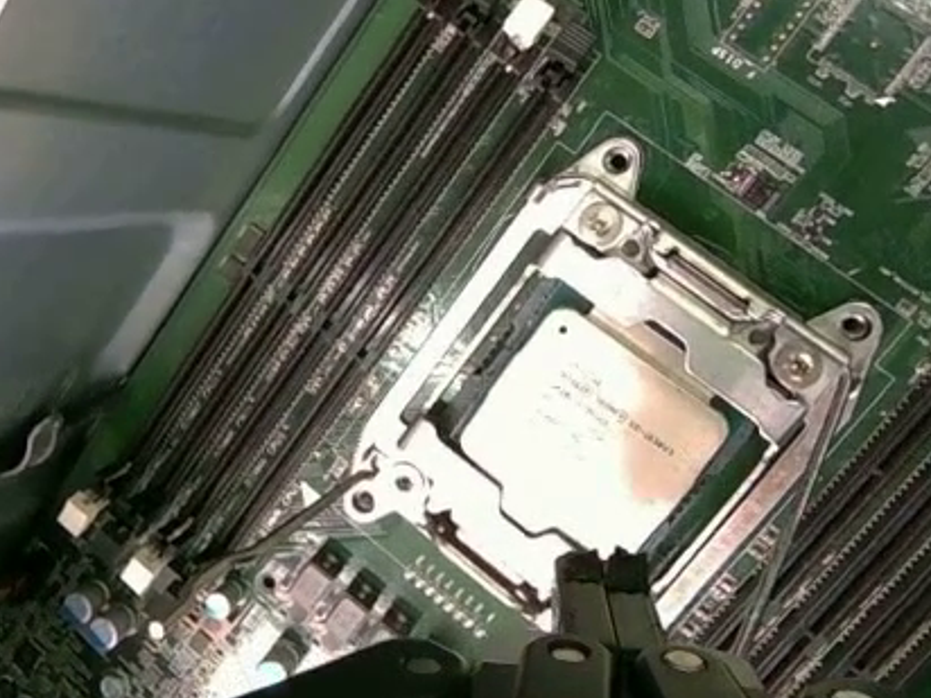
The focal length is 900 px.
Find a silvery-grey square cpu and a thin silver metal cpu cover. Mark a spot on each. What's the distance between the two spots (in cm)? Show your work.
Silvery-grey square cpu: pixel (595, 432), depth ≈ 17.9 cm
Thin silver metal cpu cover: pixel (810, 378), depth ≈ 16.7 cm
Offset in the image plane ≈ 4.0 cm
Depth offset = 17.9 - 16.7 = 1.2 cm
Total distance = √(offset in the image plane² + depth offset²) = √(4.0² + 1.2²) = 4.2 cm
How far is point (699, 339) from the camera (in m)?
0.173
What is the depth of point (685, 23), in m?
0.177
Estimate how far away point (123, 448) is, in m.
0.221
